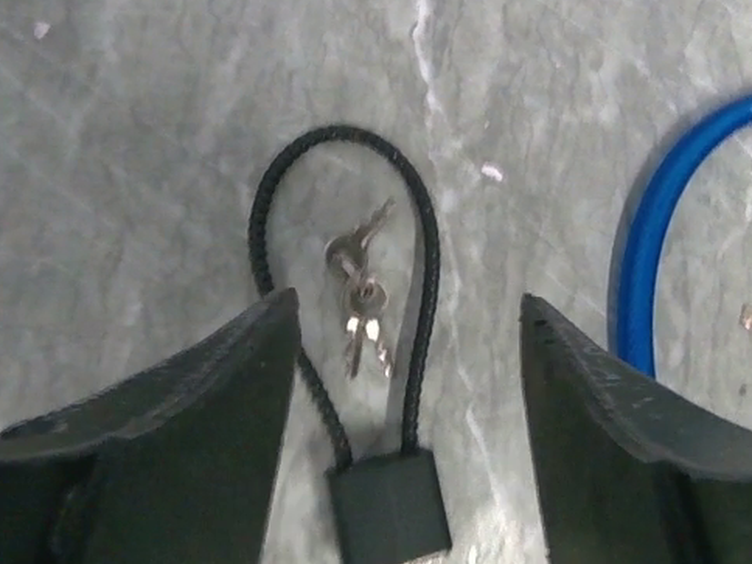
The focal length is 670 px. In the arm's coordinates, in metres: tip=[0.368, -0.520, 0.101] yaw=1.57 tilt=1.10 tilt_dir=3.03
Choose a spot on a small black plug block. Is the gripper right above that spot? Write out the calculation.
Small black plug block: at (390, 516)
Where the gripper would land: (369, 322)
Offset right in the picture ≈ 0.006 m
Offset up in the picture ≈ -0.057 m
Picture right, in the arm's axes = (cos(yaw), sin(yaw)) = (cos(1.57), sin(1.57)) = (0.001, 1.000)
Picture up, in the arm's axes = (-sin(yaw), cos(yaw)) = (-1.000, 0.001)
Move = offset right × picture right + offset up × picture up = 0.006 × (0.001, 1.000) + (-0.057) × (-1.000, 0.001) = (0.057, 0.006) m
New position = tip + move = (0.368, -0.520) + (0.057, 0.006) = (0.425, -0.514) m
Length of the move = √(0.057² + 0.006²) = 0.057 m
Lined up (within 0.02 m)? 0.057 ≥ 0.02, so no
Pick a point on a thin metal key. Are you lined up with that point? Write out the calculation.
Thin metal key: at (348, 246)
Where the gripper would land: (369, 322)
Offset right in the picture ≈ -0.008 m
Offset up in the picture ≈ 0.025 m
Picture right, in the arm's axes = (cos(yaw), sin(yaw)) = (cos(1.57), sin(1.57)) = (0.001, 1.000)
Picture up, in the arm's axes = (-sin(yaw), cos(yaw)) = (-1.000, 0.001)
Move = offset right × picture right + offset up × picture up = -0.008 × (0.001, 1.000) + 0.025 × (-1.000, 0.001) = (-0.025, -0.008) m
New position = tip + move = (0.368, -0.520) + (-0.025, -0.008) = (0.343, -0.528) m
Length of the move = √((-0.025)² + (-0.008)²) = 0.026 m
Lined up (within 0.02 m)? 0.026 ≥ 0.02, so no
